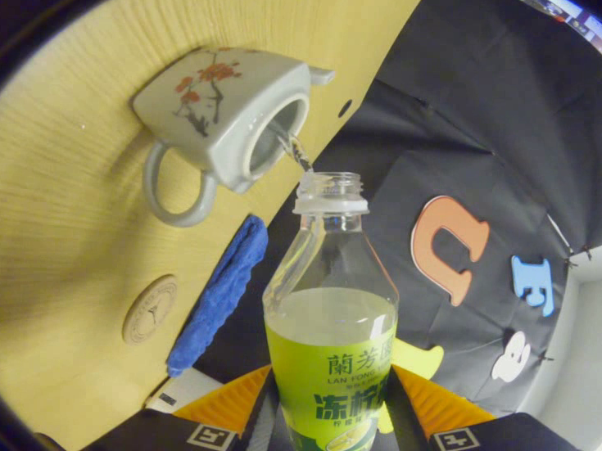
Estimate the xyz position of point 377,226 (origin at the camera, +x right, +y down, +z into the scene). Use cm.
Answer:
(20.5, -0.2, 70.2)

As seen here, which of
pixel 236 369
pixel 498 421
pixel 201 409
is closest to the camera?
pixel 498 421

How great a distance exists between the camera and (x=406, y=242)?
2.293ft

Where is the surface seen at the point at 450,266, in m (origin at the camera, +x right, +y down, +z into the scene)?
(0.432, 0.119, 0.685)

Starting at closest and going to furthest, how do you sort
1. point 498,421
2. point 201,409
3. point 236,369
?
1. point 498,421
2. point 201,409
3. point 236,369

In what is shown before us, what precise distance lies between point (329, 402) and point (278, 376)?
2.9 centimetres

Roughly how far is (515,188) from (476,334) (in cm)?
56.3

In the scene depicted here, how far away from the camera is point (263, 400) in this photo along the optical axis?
0.302 ft

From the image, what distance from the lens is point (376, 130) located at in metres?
0.680

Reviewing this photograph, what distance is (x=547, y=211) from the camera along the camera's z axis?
64.3cm

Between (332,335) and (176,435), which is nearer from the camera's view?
(176,435)

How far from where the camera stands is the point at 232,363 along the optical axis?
615mm

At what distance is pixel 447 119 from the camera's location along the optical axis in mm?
657

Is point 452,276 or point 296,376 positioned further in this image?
point 452,276

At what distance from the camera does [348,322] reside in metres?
0.094

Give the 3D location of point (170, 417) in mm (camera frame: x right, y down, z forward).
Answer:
(-50, 72, 63)

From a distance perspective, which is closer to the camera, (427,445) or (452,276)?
(427,445)

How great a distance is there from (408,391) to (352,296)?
0.190 ft

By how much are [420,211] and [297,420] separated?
692 mm

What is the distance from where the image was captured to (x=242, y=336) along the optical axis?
2.042 ft

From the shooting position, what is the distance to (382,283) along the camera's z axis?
10.7cm

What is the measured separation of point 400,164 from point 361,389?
27.19 inches

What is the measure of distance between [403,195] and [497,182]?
32.4 centimetres
